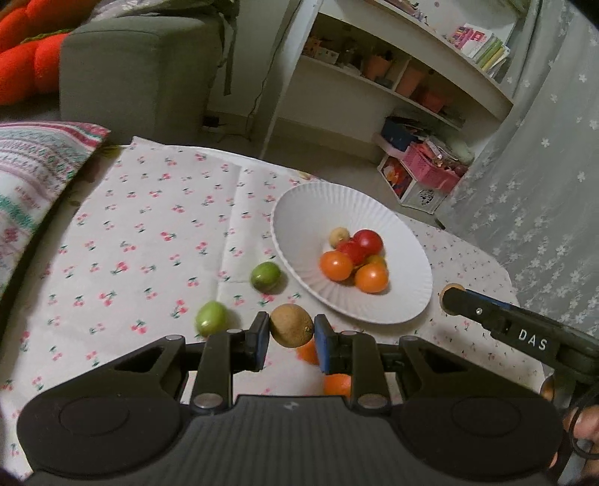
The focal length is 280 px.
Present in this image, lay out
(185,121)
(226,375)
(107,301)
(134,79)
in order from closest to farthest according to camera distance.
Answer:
(226,375) < (107,301) < (134,79) < (185,121)

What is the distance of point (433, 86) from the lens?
1.07 metres

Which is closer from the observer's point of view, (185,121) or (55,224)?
(55,224)

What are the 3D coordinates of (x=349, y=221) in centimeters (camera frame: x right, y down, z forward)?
(7.9, -4.7, 37.3)

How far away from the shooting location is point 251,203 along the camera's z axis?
35.2cm

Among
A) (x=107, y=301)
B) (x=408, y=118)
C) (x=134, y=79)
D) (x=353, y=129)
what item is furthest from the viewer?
(x=353, y=129)

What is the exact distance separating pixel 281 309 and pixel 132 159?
1.071 ft

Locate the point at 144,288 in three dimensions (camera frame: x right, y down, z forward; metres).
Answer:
(-0.137, 0.030, 0.235)

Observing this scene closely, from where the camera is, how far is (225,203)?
1.131 ft

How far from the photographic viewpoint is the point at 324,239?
1.130 feet

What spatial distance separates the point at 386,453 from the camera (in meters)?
0.04

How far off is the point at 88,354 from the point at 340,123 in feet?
4.57

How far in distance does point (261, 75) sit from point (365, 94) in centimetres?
51.3

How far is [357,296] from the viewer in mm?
288

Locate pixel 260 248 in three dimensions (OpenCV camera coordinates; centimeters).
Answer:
(-3.4, -0.8, 31.3)

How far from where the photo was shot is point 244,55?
3.022 feet

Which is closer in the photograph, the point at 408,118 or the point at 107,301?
the point at 107,301

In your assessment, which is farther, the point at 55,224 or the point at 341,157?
the point at 341,157

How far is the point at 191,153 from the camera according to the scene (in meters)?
0.37

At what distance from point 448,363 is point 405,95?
4.207 ft

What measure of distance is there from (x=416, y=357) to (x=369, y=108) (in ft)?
4.66

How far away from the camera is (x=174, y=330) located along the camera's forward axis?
0.727 feet

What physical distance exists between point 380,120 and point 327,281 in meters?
1.30
